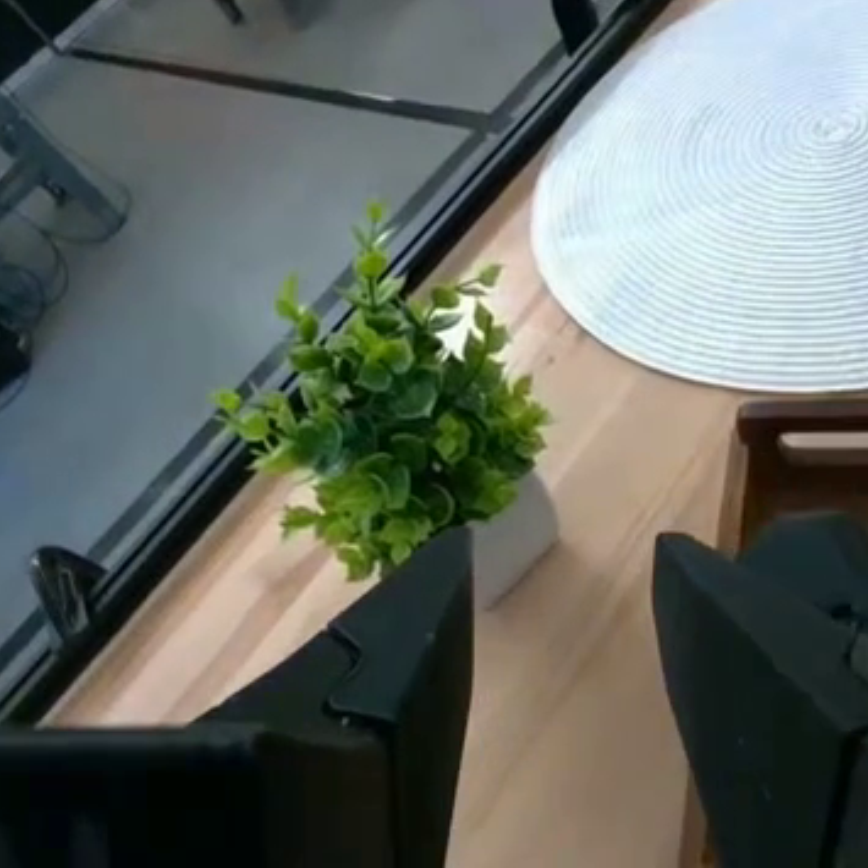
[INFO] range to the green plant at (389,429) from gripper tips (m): 0.189
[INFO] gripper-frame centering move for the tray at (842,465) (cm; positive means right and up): 12.5, -6.5
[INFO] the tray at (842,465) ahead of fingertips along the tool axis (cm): 19.8
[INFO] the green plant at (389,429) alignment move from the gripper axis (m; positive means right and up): -0.053, -0.042
